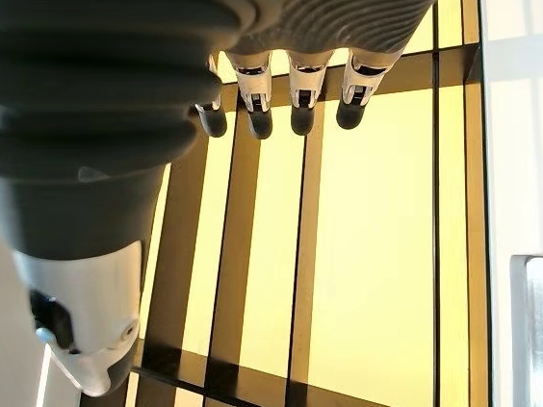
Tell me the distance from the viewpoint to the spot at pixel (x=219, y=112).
17.7 centimeters
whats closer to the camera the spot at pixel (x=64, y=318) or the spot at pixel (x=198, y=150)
the spot at pixel (x=64, y=318)
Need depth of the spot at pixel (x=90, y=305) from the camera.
7.1 centimeters
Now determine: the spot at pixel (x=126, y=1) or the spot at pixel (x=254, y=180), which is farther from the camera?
the spot at pixel (x=254, y=180)
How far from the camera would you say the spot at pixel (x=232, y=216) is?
76.6 centimeters
